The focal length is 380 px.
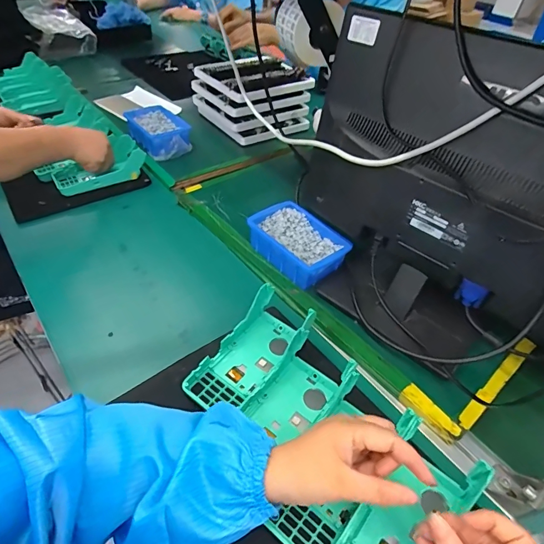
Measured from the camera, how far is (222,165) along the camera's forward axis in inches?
32.56

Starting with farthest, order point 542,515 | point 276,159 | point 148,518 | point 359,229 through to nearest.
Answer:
point 276,159
point 359,229
point 542,515
point 148,518

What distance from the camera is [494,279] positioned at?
1.455ft

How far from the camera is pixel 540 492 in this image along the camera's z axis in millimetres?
363

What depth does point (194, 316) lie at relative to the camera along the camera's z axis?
900 mm

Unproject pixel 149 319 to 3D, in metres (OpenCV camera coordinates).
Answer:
(-0.280, 0.109, 0.864)

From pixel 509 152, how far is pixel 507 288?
0.153m

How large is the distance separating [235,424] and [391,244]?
307 mm

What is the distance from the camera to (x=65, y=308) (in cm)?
76.9

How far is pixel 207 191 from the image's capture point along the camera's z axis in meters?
0.736

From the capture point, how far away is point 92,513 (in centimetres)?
32.4

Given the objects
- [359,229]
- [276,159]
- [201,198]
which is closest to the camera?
[359,229]

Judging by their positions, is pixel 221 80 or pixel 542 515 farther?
pixel 221 80

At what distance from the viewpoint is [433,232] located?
0.459 m

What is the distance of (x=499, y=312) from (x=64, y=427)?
1.573 ft

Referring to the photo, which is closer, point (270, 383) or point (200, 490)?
point (200, 490)

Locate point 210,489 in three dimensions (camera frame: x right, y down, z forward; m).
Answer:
(-0.052, 0.185, 0.320)

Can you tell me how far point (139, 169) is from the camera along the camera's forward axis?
0.762 metres

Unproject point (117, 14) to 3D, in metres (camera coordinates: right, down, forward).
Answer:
(-0.553, -0.921, 1.348)

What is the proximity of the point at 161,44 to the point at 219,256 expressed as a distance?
3.611 feet

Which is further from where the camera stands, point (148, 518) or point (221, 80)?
point (221, 80)

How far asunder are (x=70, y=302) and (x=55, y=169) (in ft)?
0.871

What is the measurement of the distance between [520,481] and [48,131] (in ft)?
2.617
